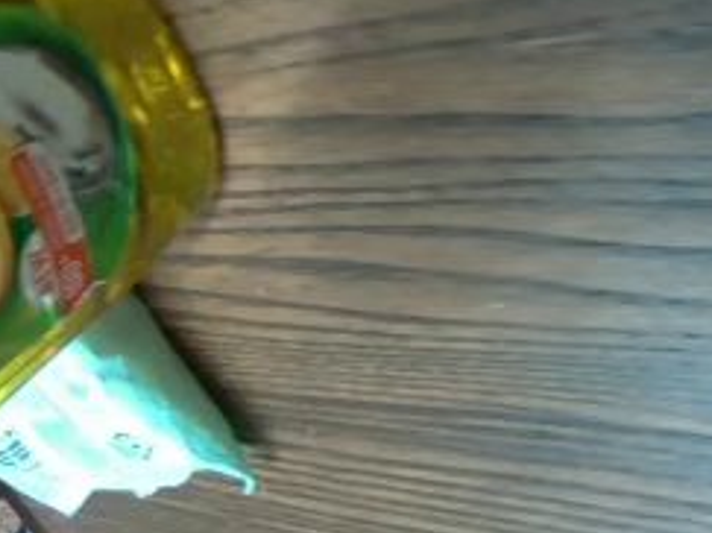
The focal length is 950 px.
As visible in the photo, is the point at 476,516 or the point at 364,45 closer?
the point at 364,45

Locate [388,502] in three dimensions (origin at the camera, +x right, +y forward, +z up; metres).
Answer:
(0.008, 0.215, -0.052)

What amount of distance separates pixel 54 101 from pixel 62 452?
0.103 meters

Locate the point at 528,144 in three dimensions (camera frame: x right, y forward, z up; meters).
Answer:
(0.028, 0.149, 0.020)

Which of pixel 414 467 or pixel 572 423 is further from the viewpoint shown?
pixel 414 467

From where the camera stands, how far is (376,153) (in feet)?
0.539

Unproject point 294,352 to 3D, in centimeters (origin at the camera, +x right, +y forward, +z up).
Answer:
(-1.3, 20.3, -1.8)

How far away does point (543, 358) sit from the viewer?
172 millimetres

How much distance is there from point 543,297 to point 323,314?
48mm

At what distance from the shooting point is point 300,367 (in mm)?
204

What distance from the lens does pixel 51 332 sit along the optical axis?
0.152 meters

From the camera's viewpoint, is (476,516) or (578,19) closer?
(578,19)

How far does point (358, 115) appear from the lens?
16.2 cm

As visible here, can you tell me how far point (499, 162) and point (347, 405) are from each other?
0.072 metres

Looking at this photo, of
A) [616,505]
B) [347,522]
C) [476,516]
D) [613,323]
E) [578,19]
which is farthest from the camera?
[347,522]

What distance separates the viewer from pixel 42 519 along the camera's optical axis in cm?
29.7

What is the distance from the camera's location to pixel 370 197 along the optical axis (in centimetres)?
17.1

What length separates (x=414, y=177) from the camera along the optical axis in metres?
0.164

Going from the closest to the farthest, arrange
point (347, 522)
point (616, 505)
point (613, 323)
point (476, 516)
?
point (613, 323) < point (616, 505) < point (476, 516) < point (347, 522)

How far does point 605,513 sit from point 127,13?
5.08 inches

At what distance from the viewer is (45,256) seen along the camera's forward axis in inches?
5.74

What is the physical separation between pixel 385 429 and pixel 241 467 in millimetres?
35

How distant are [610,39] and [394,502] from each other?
0.120 metres
